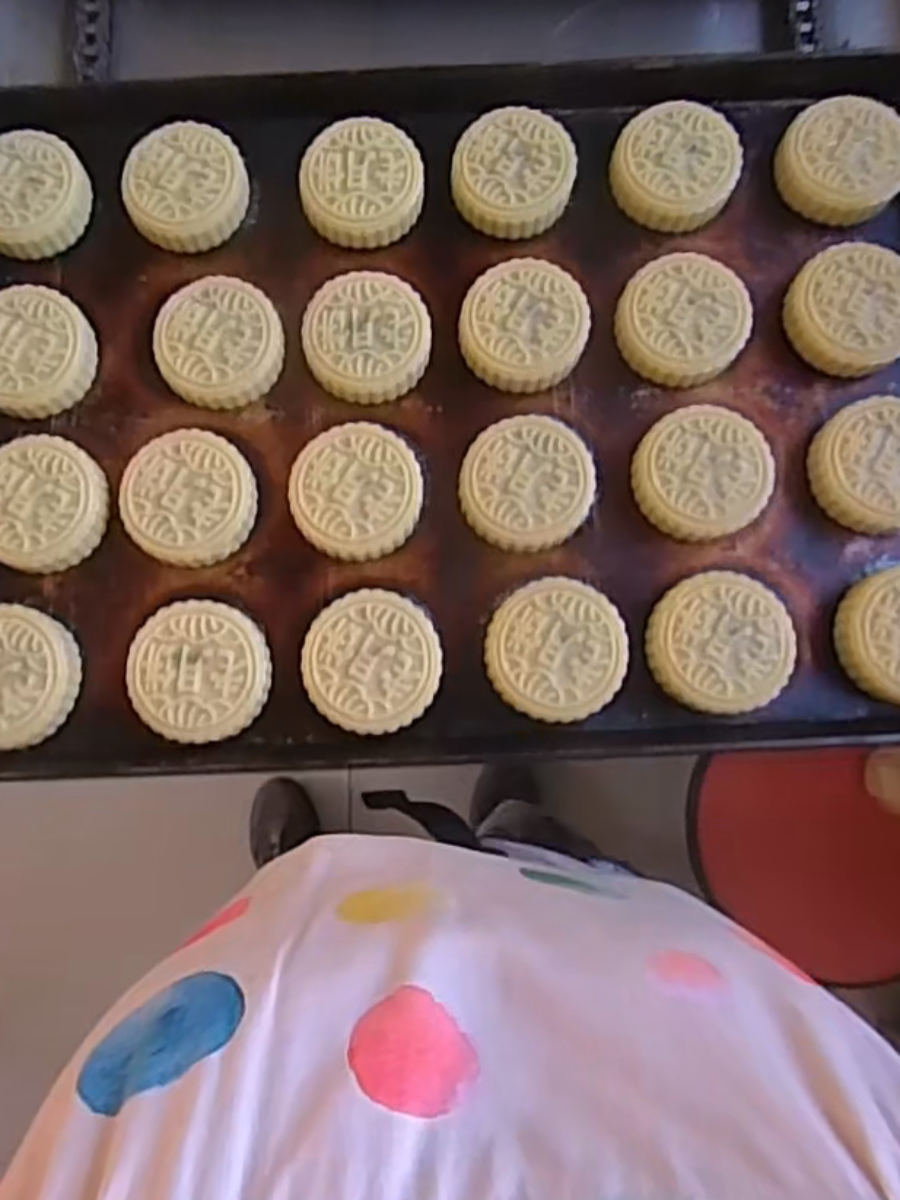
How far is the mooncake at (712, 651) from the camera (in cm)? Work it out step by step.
Opposite edges: (644, 643), (797, 643)
True size ≈ 7.9 cm
Size in the image = 797 − 644 = 153 px
Focal length ≈ 890 px
Distance = focal length × true size ÷ size in the image = 890 × 7.9 ÷ 153 = 46.0 cm
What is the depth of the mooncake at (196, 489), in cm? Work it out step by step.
Opposite edges: (188, 428), (188, 568)
True size ≈ 7.7 cm
Size in the image = 568 − 428 = 140 px
Distance = focal length × true size ÷ size in the image = 890 × 7.7 ÷ 140 = 49.0 cm
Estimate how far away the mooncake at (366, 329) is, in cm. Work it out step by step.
Opposite edges: (366, 270), (366, 405)
True size ≈ 7.6 cm
Size in the image = 405 − 270 = 135 px
Distance = focal length × true size ÷ size in the image = 890 × 7.6 ÷ 135 = 50.1 cm
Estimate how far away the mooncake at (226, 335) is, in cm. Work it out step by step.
Opposite edges: (218, 275), (218, 410)
True size ≈ 7.7 cm
Size in the image = 410 − 275 = 135 px
Distance = focal length × true size ÷ size in the image = 890 × 7.7 ÷ 135 = 50.8 cm
